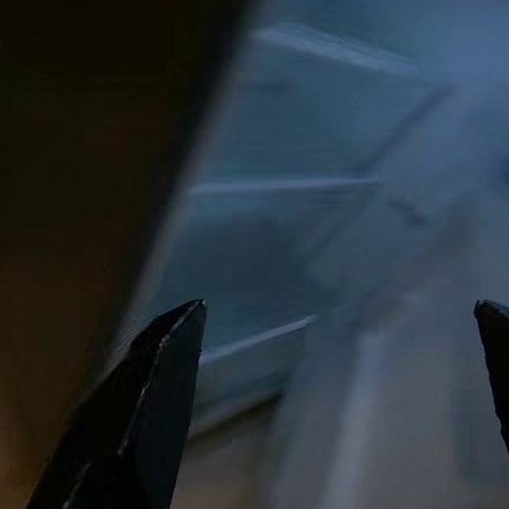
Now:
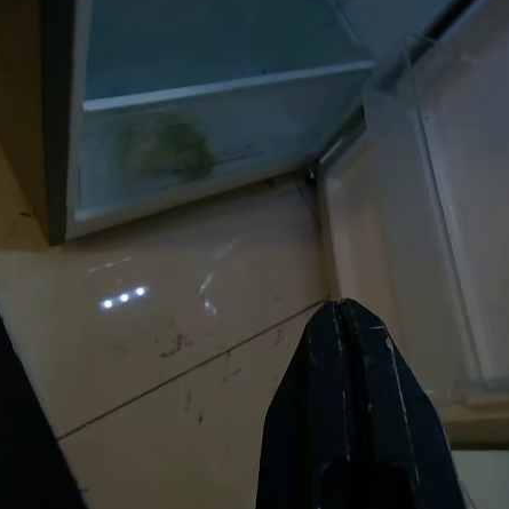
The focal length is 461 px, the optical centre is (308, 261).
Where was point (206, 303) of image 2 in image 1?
out of view
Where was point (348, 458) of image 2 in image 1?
on the gripper
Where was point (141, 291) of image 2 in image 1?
out of view
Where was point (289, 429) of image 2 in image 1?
on the gripper
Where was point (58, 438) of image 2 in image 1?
out of view
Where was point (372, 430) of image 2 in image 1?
on the gripper
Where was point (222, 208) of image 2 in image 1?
[203, 452]
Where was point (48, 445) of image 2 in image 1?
out of view
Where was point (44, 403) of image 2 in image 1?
out of view
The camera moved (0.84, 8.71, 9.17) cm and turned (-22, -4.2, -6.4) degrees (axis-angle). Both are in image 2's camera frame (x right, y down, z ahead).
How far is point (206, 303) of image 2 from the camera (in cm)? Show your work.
In image 1: out of view, so can't triangulate
Estimated depth ≈ 79.6 cm
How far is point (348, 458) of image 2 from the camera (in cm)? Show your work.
In image 1: it moves with the camera, so can't triangulate
Estimated depth ≈ 6.8 cm
